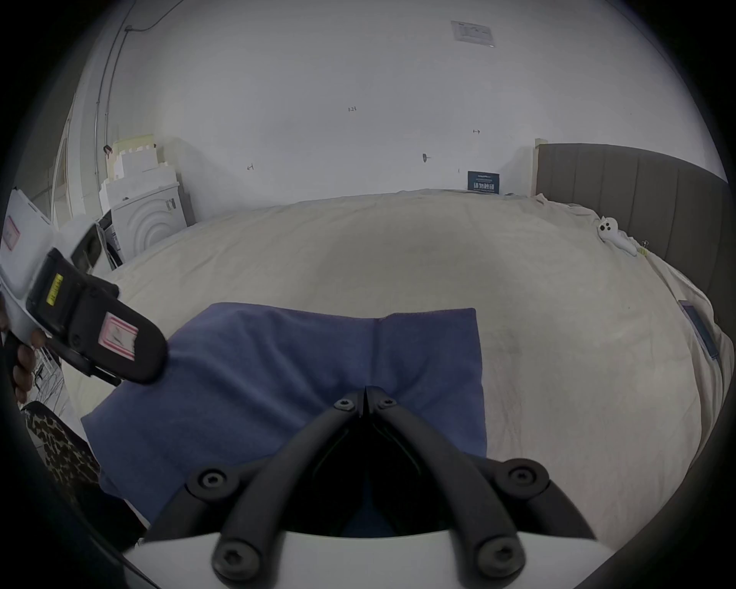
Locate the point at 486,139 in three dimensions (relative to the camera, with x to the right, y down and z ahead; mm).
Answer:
(587, -773, 797)

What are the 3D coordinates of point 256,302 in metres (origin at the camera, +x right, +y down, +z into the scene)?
(-0.128, 0.008, 0.228)

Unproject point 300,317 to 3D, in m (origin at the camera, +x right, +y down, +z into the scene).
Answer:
(-0.056, 0.019, 0.173)

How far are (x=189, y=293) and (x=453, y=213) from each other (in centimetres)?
54.8

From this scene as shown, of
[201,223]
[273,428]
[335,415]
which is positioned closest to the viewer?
[335,415]

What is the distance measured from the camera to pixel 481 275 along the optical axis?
0.766 feet

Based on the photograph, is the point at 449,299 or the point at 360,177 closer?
the point at 449,299

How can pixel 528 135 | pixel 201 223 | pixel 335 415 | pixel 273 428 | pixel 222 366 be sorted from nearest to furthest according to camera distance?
pixel 335 415 → pixel 273 428 → pixel 222 366 → pixel 528 135 → pixel 201 223

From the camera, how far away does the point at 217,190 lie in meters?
1.107

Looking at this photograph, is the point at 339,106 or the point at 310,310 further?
the point at 339,106

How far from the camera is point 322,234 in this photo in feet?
1.339

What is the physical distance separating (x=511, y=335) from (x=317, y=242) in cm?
32.3

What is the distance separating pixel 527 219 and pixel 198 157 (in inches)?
70.72

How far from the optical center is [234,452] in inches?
3.62

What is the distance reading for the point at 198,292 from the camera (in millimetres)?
263

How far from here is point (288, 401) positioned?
124 mm

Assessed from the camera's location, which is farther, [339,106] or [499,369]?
[339,106]

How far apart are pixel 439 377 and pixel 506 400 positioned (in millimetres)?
50

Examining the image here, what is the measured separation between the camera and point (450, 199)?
613 millimetres

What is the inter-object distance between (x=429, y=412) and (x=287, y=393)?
0.090 m

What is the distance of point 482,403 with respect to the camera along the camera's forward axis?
0.109 metres

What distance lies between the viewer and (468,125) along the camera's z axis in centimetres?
77.8

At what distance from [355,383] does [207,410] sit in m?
0.106
